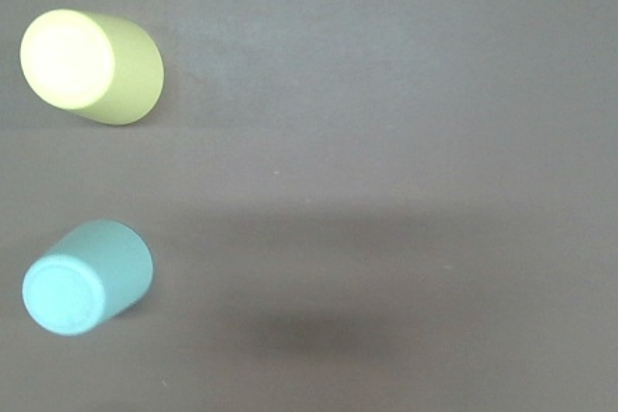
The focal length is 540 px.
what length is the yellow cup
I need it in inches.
3.9 in

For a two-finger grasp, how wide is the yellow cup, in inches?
2.4 in

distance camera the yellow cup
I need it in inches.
12.7 in

